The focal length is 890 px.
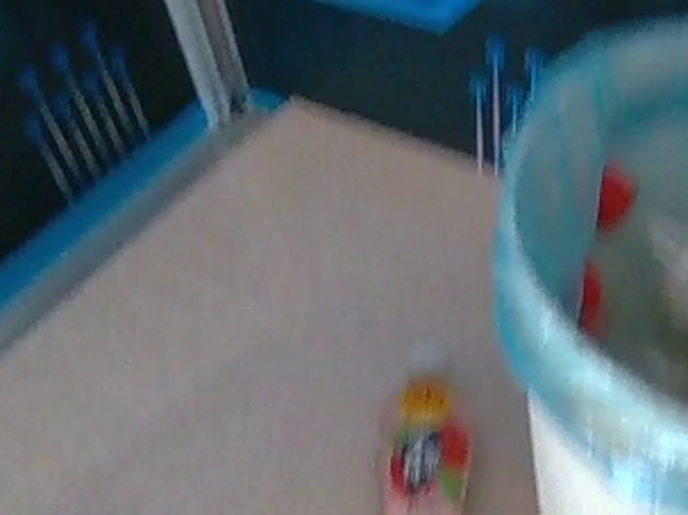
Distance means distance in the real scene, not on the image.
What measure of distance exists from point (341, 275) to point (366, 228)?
61 mm

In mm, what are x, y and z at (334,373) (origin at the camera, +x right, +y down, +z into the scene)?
(-7, 92, 702)

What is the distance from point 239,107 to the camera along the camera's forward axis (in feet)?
3.32

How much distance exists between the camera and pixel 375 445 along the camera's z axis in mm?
647

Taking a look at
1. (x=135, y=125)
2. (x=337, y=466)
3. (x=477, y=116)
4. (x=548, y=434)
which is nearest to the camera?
(x=548, y=434)

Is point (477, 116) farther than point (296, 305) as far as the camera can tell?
Yes

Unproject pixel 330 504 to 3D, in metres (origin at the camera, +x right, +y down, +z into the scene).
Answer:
(-0.009, 0.175, 0.620)

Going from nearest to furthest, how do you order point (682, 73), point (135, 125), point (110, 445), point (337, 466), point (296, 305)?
point (682, 73) → point (337, 466) → point (110, 445) → point (296, 305) → point (135, 125)

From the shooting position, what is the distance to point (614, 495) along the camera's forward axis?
1.123ft

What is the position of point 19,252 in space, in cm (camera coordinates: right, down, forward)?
(-31.2, -0.3, 88.4)

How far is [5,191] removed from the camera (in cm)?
85.1

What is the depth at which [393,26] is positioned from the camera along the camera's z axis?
2.654 feet

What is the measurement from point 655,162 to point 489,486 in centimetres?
26.9

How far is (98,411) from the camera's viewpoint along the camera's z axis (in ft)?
2.34

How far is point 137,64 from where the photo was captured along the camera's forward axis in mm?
928

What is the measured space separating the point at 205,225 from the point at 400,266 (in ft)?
0.65

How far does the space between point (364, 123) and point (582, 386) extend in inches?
24.99

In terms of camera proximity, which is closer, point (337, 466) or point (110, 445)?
point (337, 466)

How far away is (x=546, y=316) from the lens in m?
0.33

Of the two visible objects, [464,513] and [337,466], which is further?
[337,466]

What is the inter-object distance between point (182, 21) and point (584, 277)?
2.039 ft

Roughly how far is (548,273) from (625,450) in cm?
9.6

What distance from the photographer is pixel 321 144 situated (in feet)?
2.98
